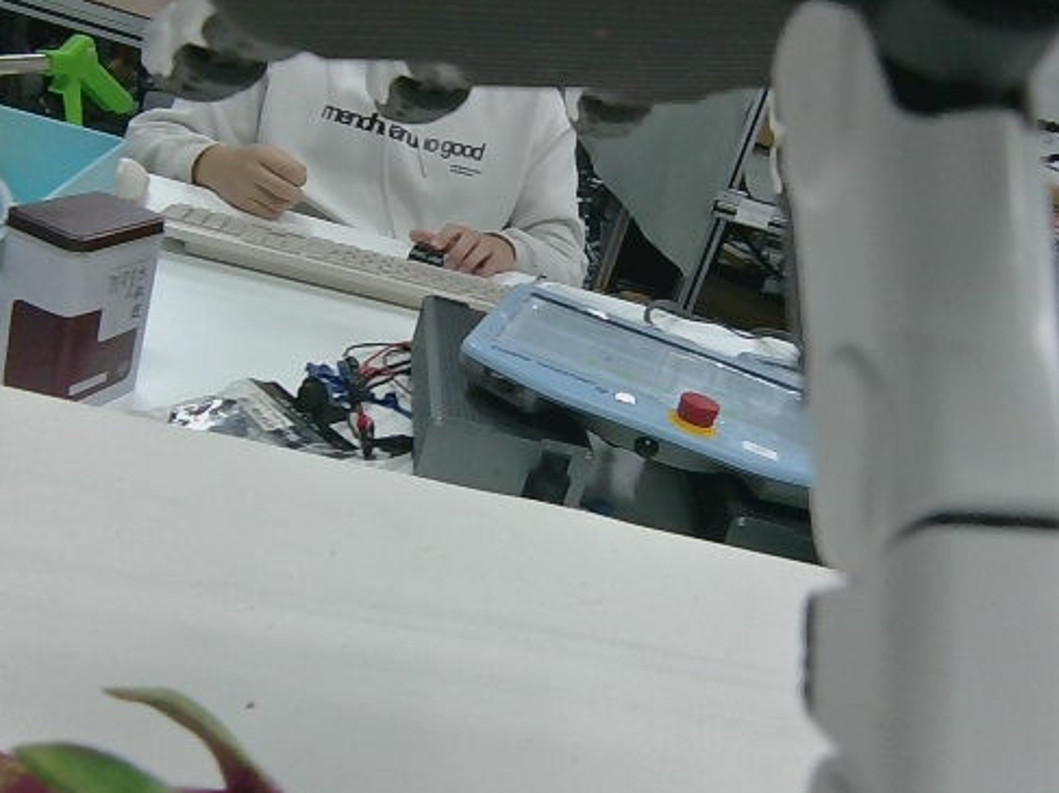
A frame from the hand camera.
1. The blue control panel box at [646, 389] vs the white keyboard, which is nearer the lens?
the blue control panel box
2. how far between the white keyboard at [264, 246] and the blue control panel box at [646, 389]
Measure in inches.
17.4 in
